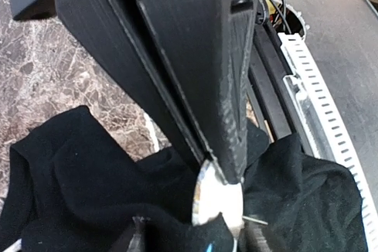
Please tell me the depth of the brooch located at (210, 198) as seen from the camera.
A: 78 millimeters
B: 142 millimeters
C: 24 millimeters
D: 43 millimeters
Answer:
A
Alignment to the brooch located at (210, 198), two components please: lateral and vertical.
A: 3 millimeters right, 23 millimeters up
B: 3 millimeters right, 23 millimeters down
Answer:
A
